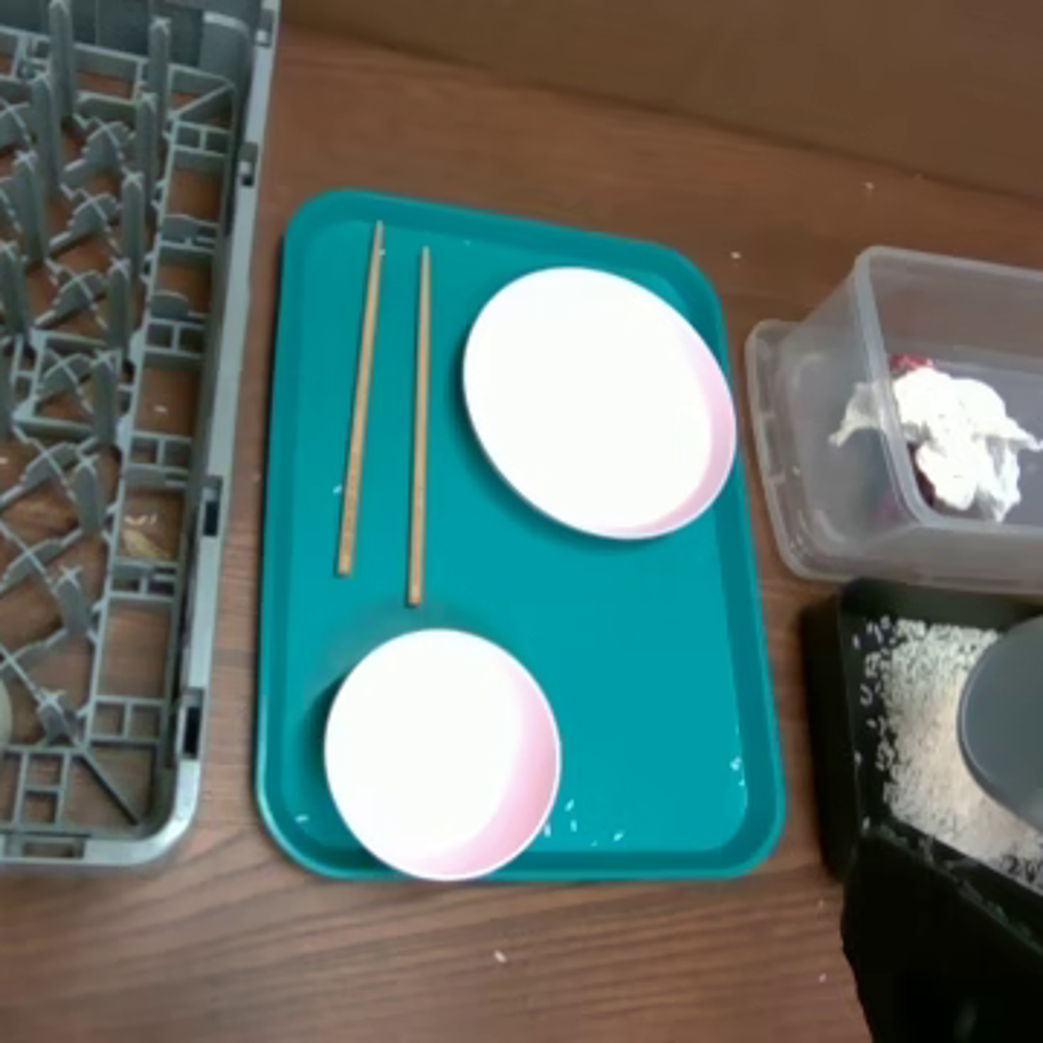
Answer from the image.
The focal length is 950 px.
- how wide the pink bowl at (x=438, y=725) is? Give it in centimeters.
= 11.8
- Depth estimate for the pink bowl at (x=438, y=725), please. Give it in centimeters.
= 48.3
